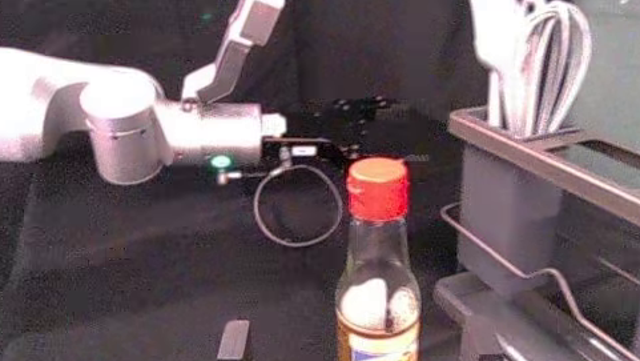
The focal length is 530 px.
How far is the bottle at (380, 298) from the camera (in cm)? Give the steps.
Real span ≈ 4.4 cm
Opposite edges: (335, 298), (419, 298)
Span in pixels = 419 - 335 = 84 px
Distance from the camera = focal length * real span / span in pixels = 530 * 4.4 / 84 = 27.8 cm
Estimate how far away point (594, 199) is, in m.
0.270
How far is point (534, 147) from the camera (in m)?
0.311
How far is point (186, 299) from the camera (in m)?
0.444
